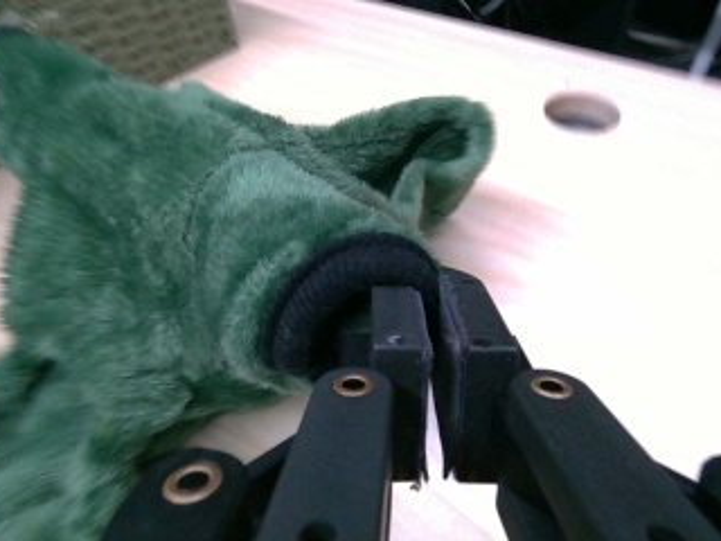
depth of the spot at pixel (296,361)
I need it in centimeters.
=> Maybe 11 cm.
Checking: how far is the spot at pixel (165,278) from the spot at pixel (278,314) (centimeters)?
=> roughly 6 cm
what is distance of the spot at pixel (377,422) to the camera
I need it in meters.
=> I'd estimate 0.06 m.
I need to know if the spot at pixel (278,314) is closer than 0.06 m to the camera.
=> No.
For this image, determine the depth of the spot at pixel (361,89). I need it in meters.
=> Its depth is about 0.36 m.
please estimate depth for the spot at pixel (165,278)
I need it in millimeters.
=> Somewhere near 155 mm.
